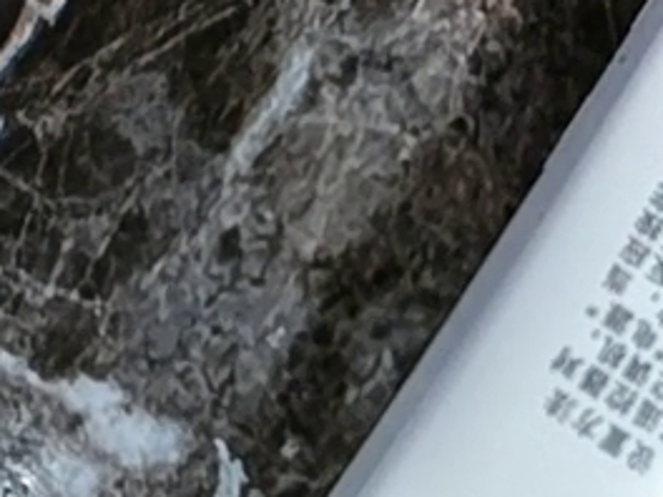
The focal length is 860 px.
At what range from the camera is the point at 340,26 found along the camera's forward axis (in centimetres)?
10.1

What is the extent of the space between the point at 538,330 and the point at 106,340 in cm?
5.1

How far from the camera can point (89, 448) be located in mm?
98

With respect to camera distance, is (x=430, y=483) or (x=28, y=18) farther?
(x=28, y=18)

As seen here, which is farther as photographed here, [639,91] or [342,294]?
[342,294]

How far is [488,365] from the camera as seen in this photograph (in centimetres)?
7.3

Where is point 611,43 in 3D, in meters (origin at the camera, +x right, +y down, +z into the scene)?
(0.035, -0.026, 0.102)

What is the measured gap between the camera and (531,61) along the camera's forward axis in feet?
0.333

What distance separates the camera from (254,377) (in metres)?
0.099

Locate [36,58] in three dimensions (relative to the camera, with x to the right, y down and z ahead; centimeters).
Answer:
(-3.7, -2.3, 10.0)

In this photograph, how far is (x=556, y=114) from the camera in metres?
0.101

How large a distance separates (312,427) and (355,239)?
0.88 inches

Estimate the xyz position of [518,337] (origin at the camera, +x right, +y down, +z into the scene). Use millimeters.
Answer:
(16, 8, 73)

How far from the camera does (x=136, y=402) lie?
0.322 ft

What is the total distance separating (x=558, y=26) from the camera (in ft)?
0.335

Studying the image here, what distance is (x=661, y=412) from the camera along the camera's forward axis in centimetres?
7.1

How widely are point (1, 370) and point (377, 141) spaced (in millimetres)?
53

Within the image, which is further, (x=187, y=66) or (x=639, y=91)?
(x=187, y=66)

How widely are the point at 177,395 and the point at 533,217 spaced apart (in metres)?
0.046

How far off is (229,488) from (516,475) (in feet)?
0.128

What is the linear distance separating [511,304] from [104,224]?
50 millimetres
